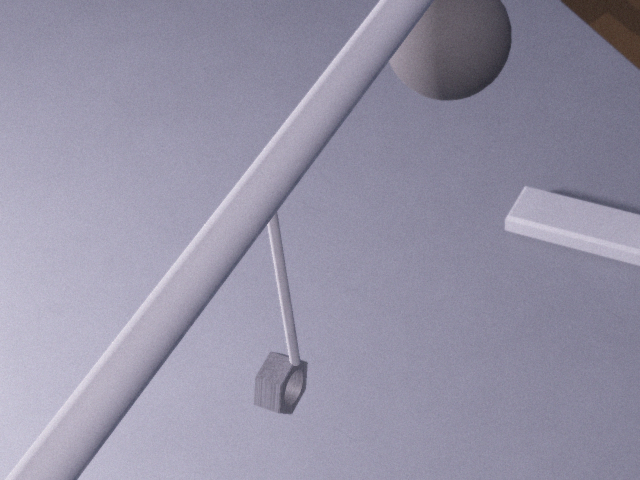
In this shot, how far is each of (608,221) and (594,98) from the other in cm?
12.4

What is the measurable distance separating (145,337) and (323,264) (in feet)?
1.701

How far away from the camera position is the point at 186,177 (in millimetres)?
947

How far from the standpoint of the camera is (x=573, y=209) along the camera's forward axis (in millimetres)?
877

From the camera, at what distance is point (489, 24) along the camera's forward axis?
480mm

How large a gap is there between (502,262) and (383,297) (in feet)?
0.227

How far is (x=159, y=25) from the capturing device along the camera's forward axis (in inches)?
41.92

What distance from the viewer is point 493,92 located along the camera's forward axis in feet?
3.208

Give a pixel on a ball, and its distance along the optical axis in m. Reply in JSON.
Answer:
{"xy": [455, 49], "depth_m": 0.477}

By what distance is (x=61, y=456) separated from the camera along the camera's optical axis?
1.122 feet

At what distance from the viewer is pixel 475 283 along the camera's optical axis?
2.819 ft

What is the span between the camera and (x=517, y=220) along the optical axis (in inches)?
34.50

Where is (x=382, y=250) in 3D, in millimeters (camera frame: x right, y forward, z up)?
(35, 885, -6)

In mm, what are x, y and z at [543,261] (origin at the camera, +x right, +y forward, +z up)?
(122, 866, -12)

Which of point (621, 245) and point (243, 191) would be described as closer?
point (243, 191)

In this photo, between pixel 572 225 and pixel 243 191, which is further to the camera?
pixel 572 225

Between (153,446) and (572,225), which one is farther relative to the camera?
(572,225)

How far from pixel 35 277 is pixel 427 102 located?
10.37 inches
